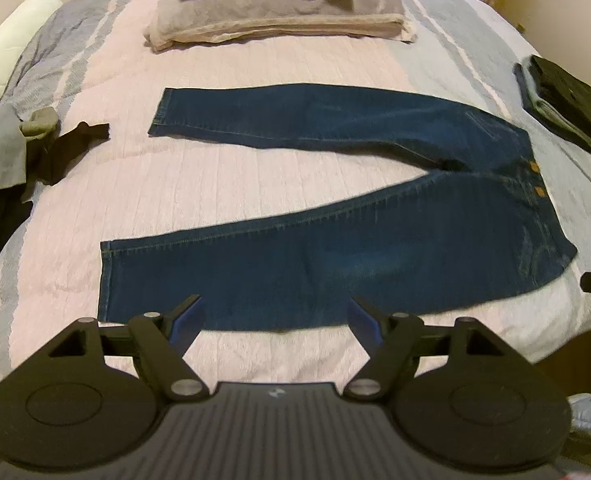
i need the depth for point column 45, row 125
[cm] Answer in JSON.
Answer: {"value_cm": 48.0}
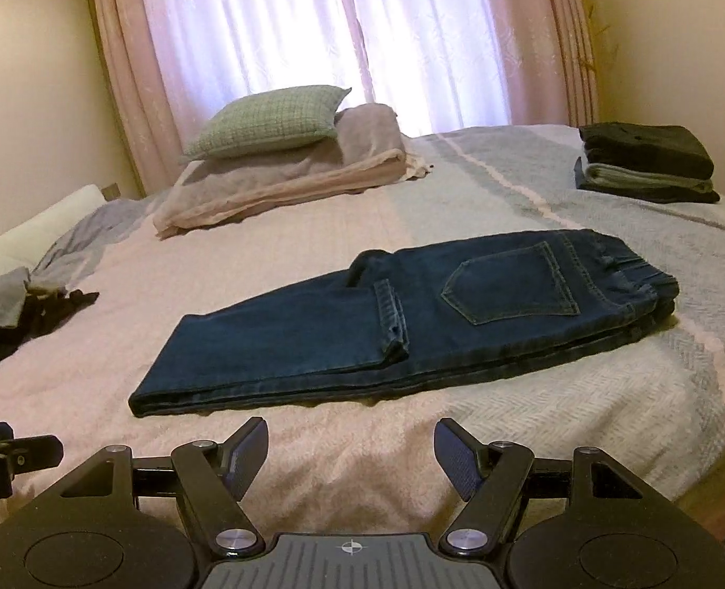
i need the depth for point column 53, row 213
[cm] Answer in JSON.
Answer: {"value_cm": 123.3}
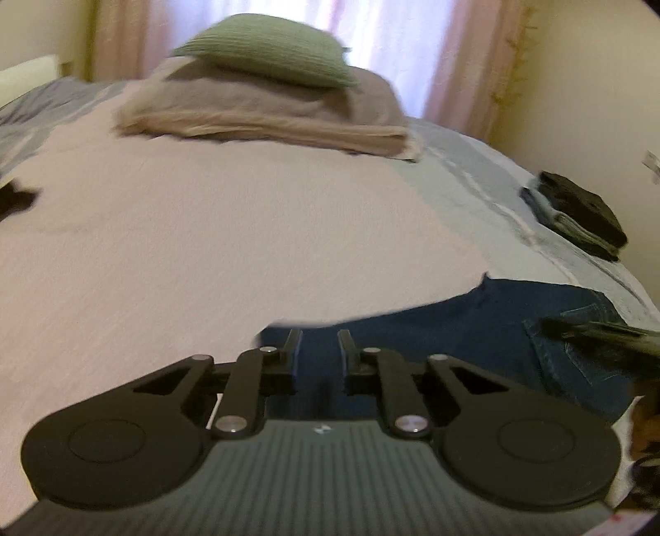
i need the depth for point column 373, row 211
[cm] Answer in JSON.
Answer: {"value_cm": 49.3}
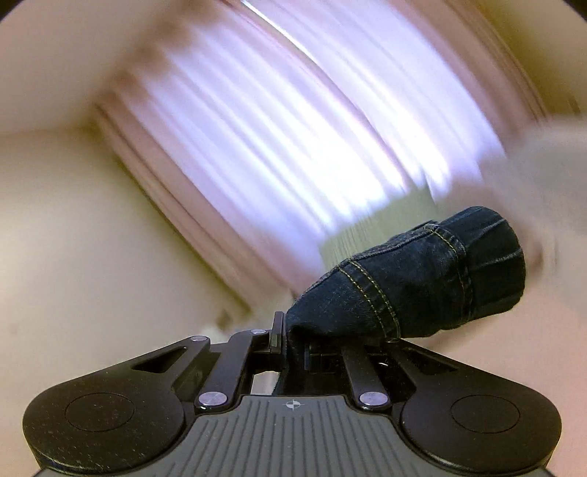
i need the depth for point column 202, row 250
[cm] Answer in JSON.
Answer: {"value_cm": 177.5}
